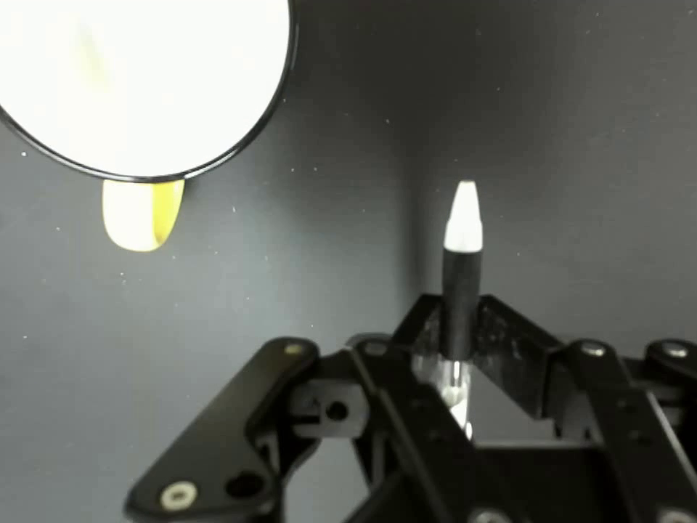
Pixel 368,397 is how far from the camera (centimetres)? 11.1 cm
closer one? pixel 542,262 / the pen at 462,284 The pen at 462,284
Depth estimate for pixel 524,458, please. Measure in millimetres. 92 mm
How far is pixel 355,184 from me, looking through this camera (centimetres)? 26.4 cm
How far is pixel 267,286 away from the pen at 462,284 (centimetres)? 13.9 cm
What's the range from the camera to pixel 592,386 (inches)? 4.0 in
